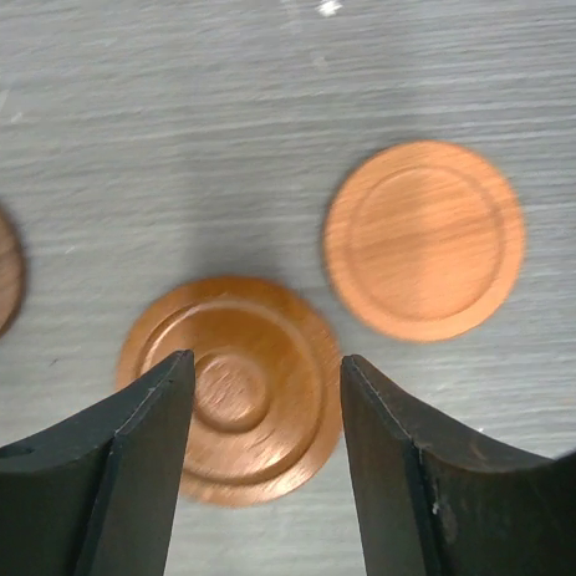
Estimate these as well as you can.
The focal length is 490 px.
How much is the width of the light orange coaster at (426, 240)?
about 9.0 cm
Tell me how far into the scene the light orange coaster at (426, 240) sits, measured from the camera.
about 22.0 cm
